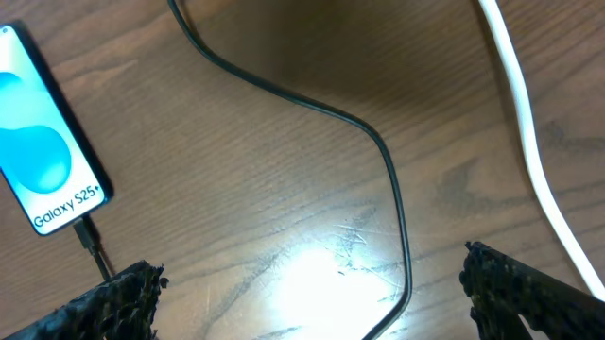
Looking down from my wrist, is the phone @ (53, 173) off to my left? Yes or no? yes
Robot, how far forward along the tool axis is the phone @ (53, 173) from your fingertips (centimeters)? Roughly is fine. 14 cm
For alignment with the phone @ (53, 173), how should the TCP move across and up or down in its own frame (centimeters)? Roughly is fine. 20 cm left and 3 cm down
